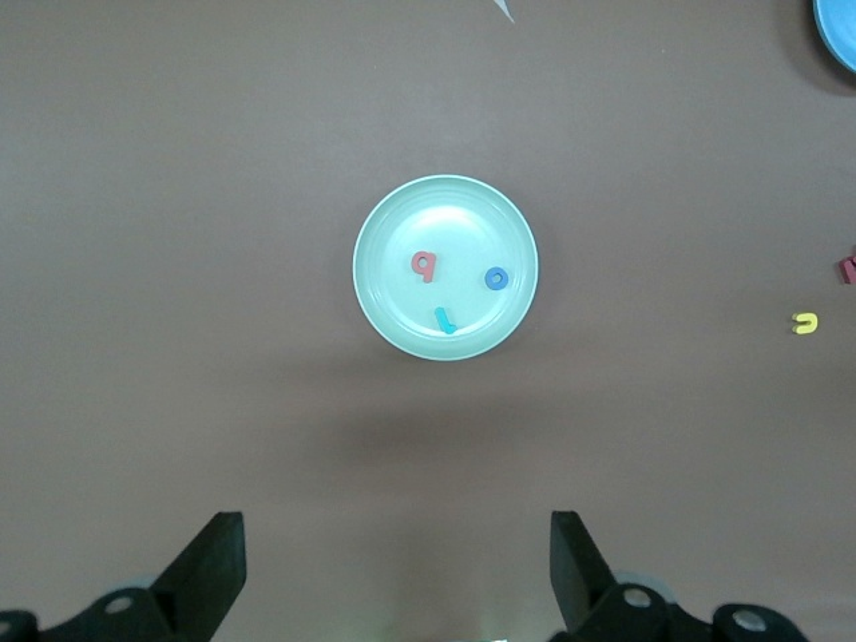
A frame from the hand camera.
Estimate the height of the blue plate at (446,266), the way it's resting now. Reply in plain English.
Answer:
Its top is 2.0 cm up.
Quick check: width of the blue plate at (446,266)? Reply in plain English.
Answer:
Maybe 19.6 cm.
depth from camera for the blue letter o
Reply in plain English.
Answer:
Depth: 57.2 cm.
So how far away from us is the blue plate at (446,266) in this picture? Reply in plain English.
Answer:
57.0 cm or so.
